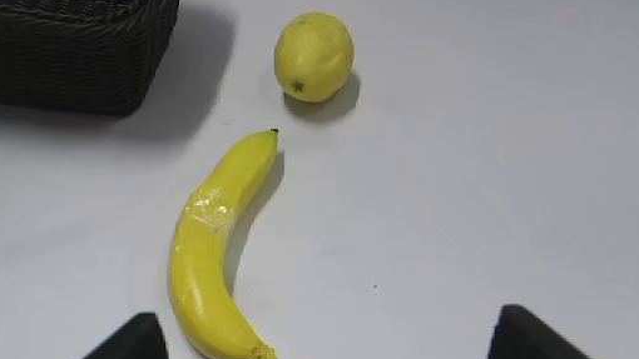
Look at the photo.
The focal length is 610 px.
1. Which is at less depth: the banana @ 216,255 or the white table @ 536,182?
banana
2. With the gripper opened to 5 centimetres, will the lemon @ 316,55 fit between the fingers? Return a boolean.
false
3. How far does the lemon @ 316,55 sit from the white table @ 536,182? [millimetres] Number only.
185
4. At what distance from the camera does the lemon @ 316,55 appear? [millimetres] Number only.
454
